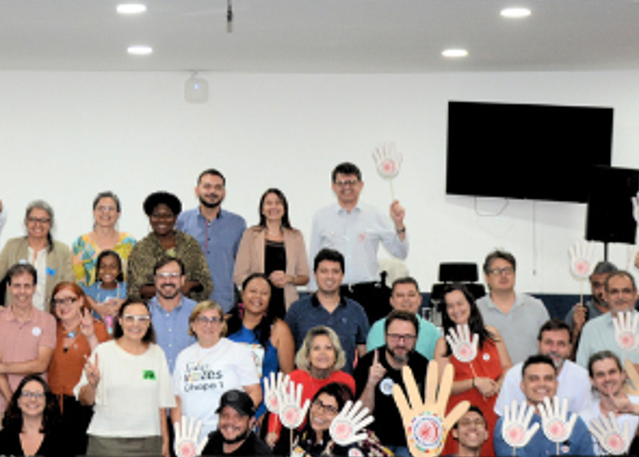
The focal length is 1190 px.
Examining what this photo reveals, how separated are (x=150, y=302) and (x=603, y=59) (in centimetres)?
540

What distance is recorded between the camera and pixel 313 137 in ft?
38.5

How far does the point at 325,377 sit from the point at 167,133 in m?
5.75

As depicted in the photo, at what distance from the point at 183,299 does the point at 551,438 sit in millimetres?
2310

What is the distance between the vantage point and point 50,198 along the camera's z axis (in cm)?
1138

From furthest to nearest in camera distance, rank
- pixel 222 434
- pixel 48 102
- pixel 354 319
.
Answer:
pixel 48 102, pixel 354 319, pixel 222 434

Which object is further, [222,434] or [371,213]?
[371,213]

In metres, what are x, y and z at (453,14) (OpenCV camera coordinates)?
(0.92, -1.48, 8.36)

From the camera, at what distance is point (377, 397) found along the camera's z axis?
250 inches

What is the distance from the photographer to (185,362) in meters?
6.33

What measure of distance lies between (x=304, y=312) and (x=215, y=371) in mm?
1064

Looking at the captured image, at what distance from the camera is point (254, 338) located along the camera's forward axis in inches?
270

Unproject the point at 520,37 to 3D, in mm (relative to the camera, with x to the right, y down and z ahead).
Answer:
(1561, -1493, 9512)

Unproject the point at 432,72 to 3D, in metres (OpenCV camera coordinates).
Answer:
(1.07, -1.51, 11.65)

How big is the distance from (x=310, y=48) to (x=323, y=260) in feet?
10.5

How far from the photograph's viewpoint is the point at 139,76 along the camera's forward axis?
11514 mm

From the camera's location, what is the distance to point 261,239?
8.26m

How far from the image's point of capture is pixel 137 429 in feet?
20.0

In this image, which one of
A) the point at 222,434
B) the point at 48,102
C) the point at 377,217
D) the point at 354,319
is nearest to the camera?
the point at 222,434

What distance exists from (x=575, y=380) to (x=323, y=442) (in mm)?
1508

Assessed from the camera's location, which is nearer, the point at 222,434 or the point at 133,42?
the point at 222,434

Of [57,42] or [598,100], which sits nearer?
[57,42]

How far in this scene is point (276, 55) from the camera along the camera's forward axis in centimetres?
1031
